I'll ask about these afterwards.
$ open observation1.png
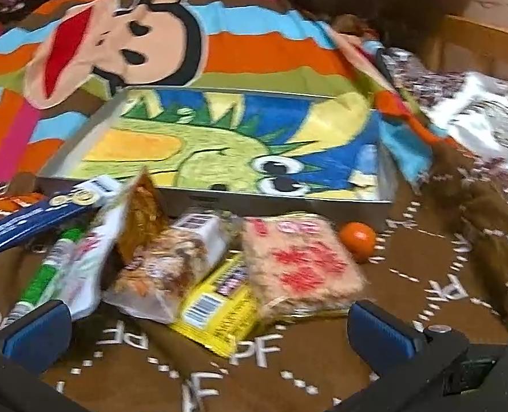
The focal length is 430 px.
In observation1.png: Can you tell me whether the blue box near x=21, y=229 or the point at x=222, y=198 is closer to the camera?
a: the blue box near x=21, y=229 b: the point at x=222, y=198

a: the blue box near x=21, y=229

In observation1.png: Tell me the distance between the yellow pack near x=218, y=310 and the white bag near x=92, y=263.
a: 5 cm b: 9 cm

b: 9 cm

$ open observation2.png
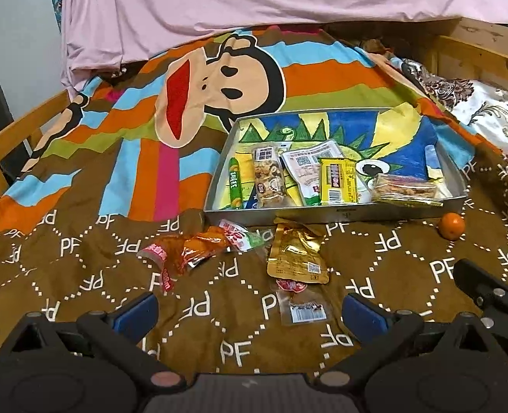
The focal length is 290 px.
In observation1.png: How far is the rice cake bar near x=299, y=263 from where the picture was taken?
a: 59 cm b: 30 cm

b: 30 cm

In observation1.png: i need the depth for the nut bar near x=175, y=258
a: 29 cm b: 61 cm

a: 29 cm

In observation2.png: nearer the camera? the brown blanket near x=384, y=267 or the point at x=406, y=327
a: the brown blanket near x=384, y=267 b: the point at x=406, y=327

b: the point at x=406, y=327

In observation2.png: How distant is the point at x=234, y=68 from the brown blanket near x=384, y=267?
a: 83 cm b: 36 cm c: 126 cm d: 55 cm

d: 55 cm

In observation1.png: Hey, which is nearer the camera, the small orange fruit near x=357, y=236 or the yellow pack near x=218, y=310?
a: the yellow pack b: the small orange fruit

a: the yellow pack

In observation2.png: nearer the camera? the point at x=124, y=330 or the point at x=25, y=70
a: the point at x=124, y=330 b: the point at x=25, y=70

a: the point at x=124, y=330

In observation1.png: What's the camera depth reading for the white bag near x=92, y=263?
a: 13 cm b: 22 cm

b: 22 cm

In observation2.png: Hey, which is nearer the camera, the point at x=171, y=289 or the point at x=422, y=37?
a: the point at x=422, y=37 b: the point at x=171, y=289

b: the point at x=171, y=289

